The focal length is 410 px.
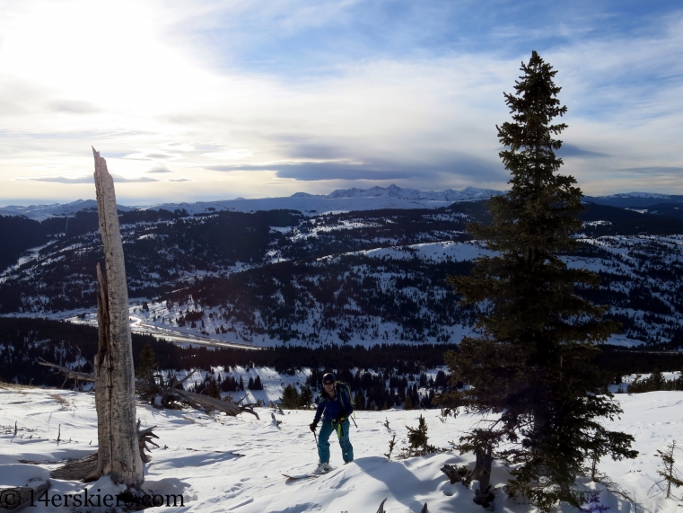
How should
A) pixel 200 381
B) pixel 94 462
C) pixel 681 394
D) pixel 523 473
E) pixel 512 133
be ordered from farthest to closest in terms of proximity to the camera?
pixel 200 381 > pixel 681 394 > pixel 94 462 > pixel 512 133 > pixel 523 473

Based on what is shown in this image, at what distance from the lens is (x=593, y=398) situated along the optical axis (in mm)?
5601

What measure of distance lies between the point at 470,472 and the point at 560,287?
3097mm

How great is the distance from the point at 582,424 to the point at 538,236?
2.58 meters

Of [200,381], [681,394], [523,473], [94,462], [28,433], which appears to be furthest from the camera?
[200,381]

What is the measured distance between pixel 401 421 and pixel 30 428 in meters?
11.2

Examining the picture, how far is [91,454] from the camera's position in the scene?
8131 mm

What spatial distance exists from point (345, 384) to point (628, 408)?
1203 cm

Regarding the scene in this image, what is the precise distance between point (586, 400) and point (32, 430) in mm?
11594

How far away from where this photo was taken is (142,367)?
87.1ft

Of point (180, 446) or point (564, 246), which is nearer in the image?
point (564, 246)

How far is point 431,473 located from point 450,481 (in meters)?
0.39

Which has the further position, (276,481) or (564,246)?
(276,481)

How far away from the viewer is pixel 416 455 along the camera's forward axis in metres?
7.35

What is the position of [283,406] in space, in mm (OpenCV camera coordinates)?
(-3885, 10057, 27241)

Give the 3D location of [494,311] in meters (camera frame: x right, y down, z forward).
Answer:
(2.37, 0.85, 6.25)

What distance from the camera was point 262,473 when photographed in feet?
25.9

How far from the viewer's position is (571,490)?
5473 millimetres

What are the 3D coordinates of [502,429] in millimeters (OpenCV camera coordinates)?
(2421, 2608, 6055)

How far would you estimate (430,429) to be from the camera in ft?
42.7

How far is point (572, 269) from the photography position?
20.8ft

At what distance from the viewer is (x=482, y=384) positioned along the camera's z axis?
608 centimetres

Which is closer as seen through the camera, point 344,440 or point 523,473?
point 523,473
